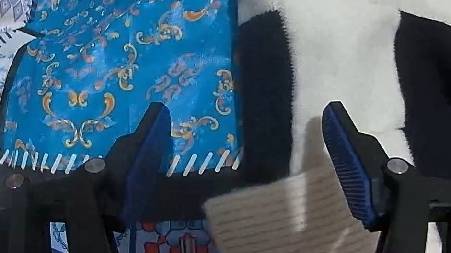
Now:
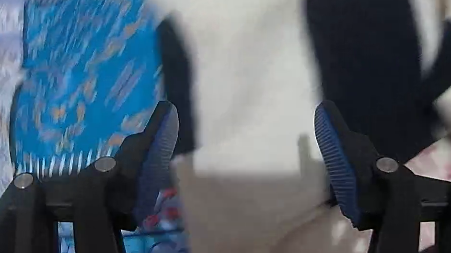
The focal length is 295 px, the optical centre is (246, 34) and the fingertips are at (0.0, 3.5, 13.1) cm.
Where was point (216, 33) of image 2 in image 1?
[316, 36]
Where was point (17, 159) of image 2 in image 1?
[6, 142]
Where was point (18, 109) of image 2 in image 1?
[16, 80]
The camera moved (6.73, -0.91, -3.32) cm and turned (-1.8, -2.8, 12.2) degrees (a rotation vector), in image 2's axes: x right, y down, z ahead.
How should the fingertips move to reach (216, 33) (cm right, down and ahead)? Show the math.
In image 1: (316, 36)
Lens distortion: small
With the camera's turn undone = (316, 36) rotated by (1.8, 2.8, -12.2) degrees = (329, 10)
Shift in x = 329 - 216 = 113 px
Pixels from centre = 329 - 246 = 83 px
Depth = (focal length · move right - pixels from centre · move ahead) / shift = (295 · 6.73 - 83 · (-3.32)) / 113 = (1985.35 - (-275.56)) / 113 = 2260.91 / 113 = 20.0 cm
Right of the camera = (x - centre x) · depth / focal length = (216 - 246) · 20.0 / 295 = -2.0 cm
Down from the camera = (y - centre y) · depth / focal length = (33 - 34) · 20.0 / 295 = -0.1 cm
From the fingertips = (right, down, depth) - fingertips = (-2.0, -0.1, 20.0) - (0.0, 3.5, 13.1) = (-2.0, -3.6, 6.9) cm
Between the fingers? no
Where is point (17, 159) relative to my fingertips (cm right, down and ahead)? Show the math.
In image 1: (6, 142)
Lens distortion: too large to triangulate
Estimated depth ≈ 20.1 cm
Right of the camera ≈ -22.1 cm
Down from the camera ≈ 12.2 cm
From the fingertips = (right, down, depth) - fingertips = (-22.1, 12.2, 20.1) - (0.0, 3.5, 13.1) = (-22.1, 8.7, 7.0) cm
Between the fingers? no
